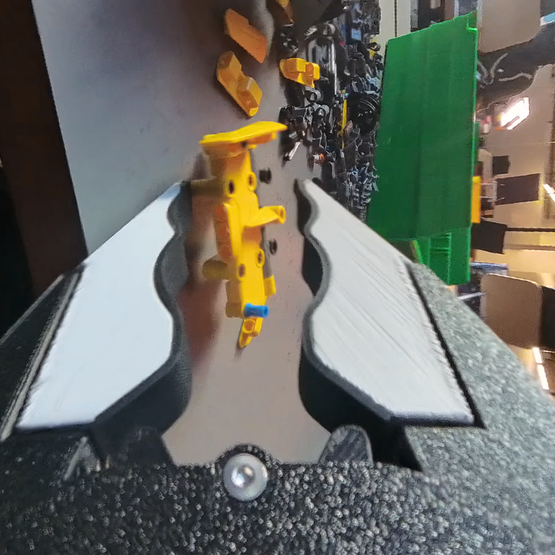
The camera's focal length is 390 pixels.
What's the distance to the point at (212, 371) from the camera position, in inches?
7.3 inches.
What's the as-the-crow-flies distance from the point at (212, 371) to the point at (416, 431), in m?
Around 0.129 meters.
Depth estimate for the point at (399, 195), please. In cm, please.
42.8 centimeters from the camera.
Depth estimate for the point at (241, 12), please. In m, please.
I'd estimate 0.174 meters.
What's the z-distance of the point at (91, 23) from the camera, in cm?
Its depth is about 10.3 centimeters.
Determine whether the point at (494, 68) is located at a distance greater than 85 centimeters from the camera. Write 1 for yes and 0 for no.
1
